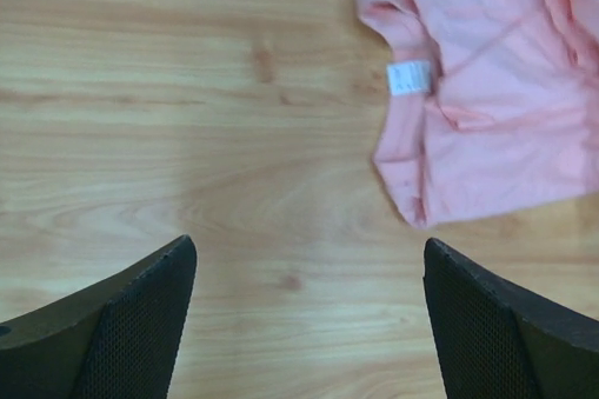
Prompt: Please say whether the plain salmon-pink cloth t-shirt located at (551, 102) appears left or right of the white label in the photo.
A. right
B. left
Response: A

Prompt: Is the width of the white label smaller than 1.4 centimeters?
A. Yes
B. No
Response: B

